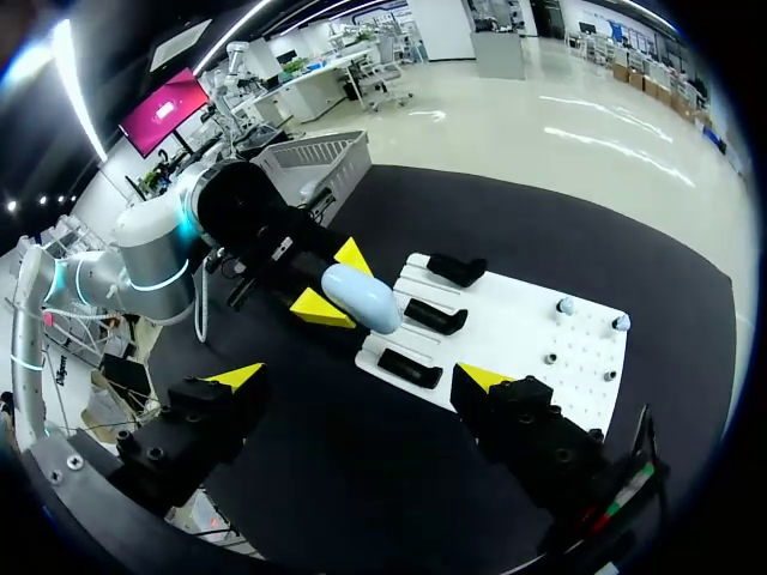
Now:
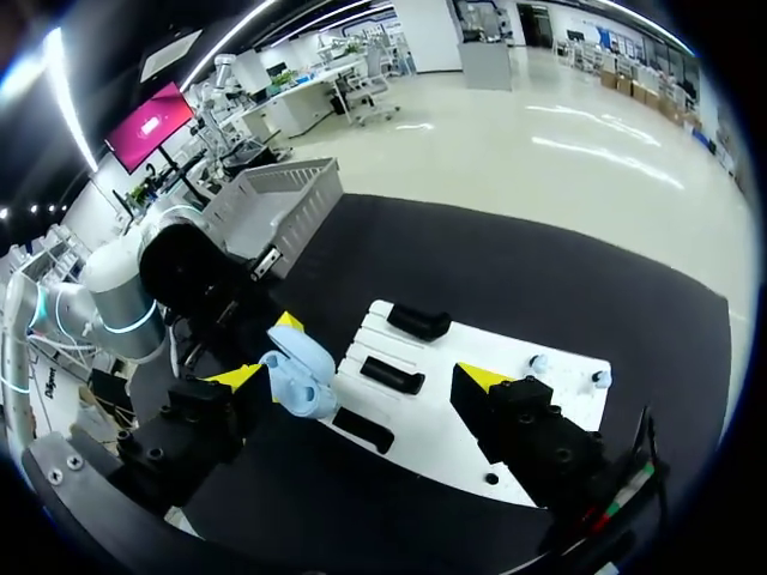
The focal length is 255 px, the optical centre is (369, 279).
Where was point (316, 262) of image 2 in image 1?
[351, 224]
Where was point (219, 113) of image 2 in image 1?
[232, 99]
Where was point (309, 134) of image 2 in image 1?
[322, 120]
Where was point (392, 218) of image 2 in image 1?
[422, 185]
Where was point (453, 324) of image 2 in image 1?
[487, 273]
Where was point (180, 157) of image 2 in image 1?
[192, 143]
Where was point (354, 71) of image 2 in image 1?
[366, 58]
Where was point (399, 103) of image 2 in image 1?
[412, 90]
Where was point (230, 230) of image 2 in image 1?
hidden
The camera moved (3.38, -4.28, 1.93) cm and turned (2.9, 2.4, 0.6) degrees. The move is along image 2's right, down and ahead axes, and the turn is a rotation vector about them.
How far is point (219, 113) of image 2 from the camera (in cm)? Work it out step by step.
In image 1: (232, 99)
Lens distortion: too large to triangulate
Estimated depth: about 200.7 cm
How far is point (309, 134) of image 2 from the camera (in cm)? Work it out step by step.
In image 1: (322, 120)
Lens distortion: too large to triangulate
Estimated depth: about 318.8 cm
